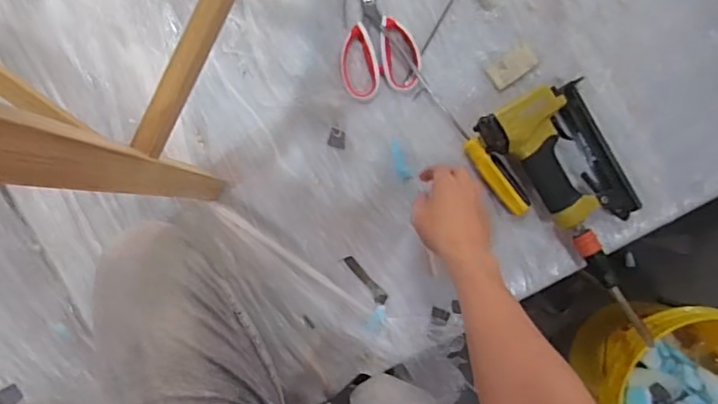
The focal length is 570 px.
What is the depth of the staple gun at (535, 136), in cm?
70.7
